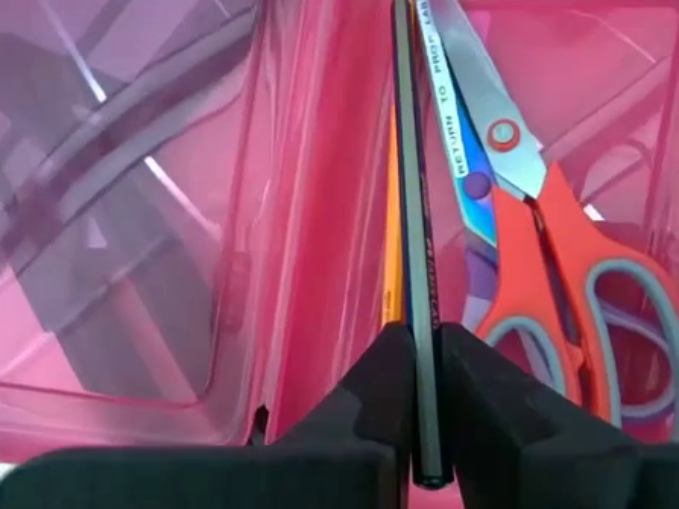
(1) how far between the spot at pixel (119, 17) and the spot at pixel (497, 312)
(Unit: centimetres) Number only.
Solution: 18.7
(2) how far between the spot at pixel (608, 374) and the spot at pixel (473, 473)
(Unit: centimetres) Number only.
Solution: 8.0
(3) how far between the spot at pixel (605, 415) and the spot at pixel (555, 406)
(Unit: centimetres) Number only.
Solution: 8.4
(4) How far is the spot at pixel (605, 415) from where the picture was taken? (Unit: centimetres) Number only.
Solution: 13.2
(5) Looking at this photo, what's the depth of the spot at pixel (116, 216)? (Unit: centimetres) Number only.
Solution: 21.7
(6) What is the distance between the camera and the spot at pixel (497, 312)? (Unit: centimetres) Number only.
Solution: 14.8
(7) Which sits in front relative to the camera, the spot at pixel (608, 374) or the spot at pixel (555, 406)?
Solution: spot at pixel (555, 406)
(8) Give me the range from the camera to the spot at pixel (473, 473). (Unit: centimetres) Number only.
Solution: 7.7
